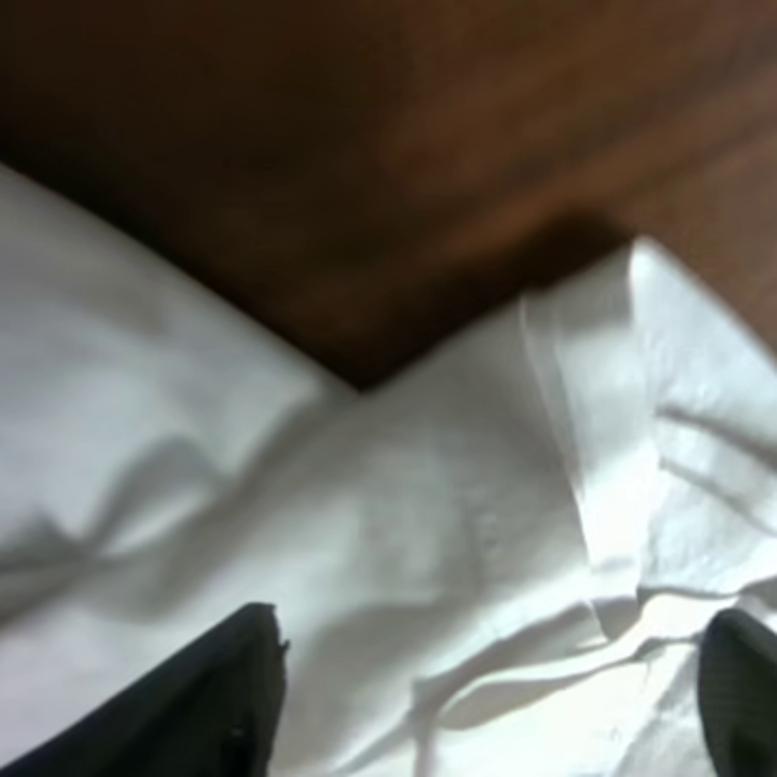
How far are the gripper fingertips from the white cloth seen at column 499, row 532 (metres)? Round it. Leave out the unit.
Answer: 0.05
